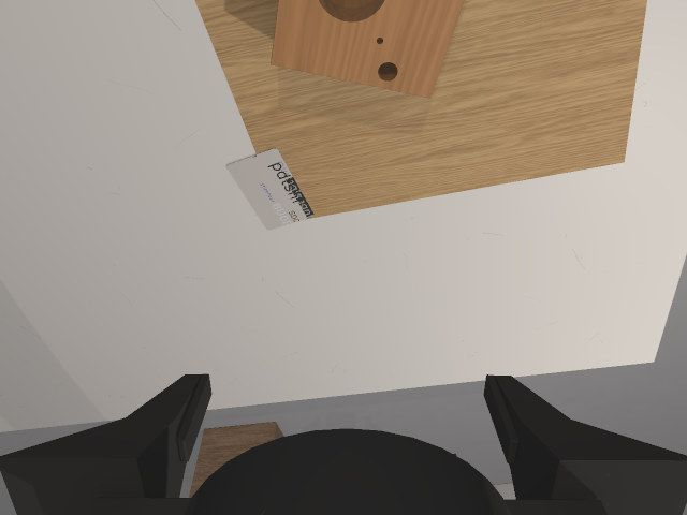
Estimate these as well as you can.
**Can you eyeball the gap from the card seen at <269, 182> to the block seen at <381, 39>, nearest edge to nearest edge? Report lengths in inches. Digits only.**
3.8

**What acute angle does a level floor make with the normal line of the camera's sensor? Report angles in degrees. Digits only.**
47

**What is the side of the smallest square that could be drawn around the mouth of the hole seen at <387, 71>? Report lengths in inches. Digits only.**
0.6

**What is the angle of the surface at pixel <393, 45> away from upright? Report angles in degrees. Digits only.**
90

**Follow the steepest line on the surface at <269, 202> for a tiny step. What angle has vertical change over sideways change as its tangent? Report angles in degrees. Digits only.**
0

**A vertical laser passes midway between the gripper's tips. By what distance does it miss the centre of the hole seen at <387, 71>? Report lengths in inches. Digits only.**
1.6

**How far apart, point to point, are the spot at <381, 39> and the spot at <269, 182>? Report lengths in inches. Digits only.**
7.3

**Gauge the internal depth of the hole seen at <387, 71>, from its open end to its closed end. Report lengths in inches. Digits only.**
1.1

